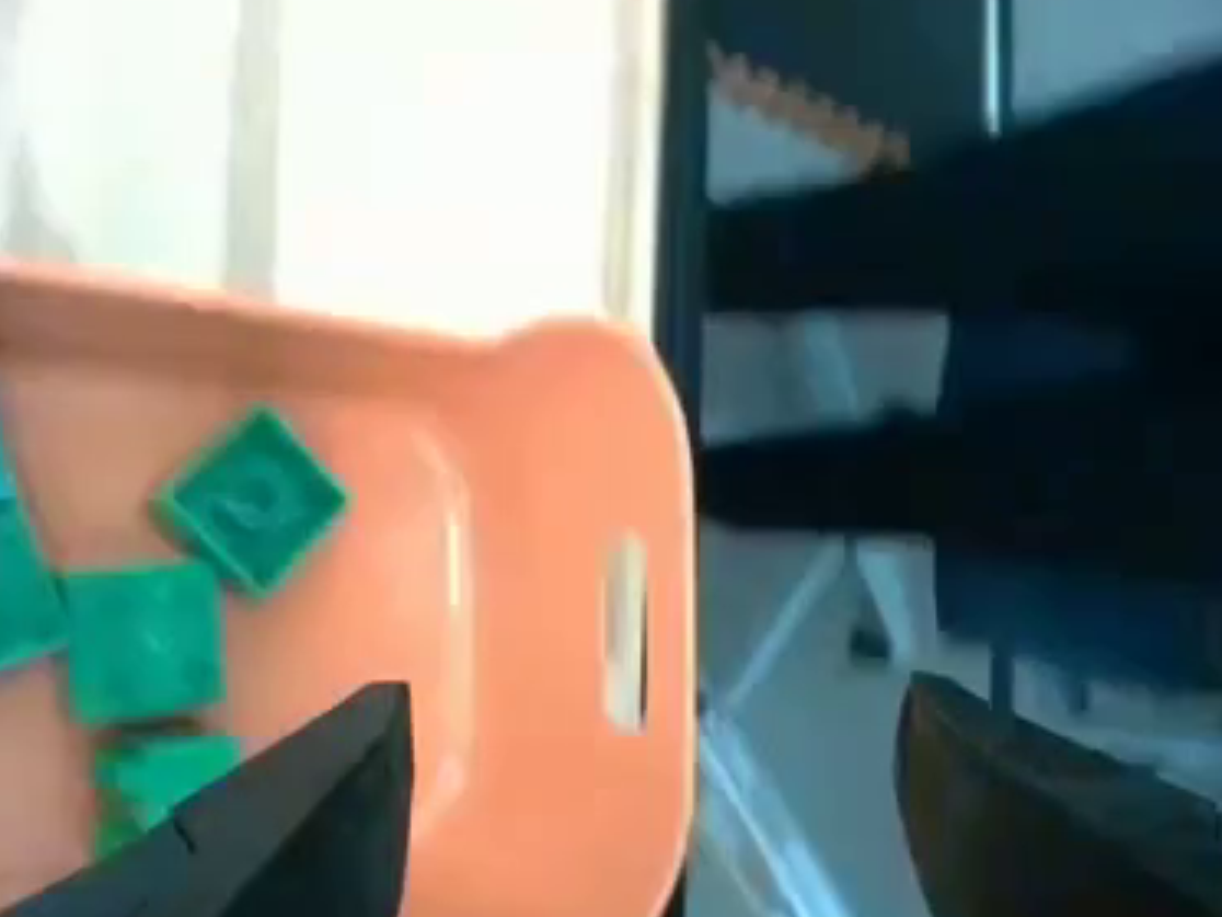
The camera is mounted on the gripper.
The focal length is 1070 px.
When the small orange bin seen at (x=510, y=550) is moved to the green brick seen at (x=254, y=504), does it go right or left in the photo?
A: right
B: left
B
Is the width of the green brick seen at (x=254, y=504) over 0.6 inches?
A: No
B: Yes
B
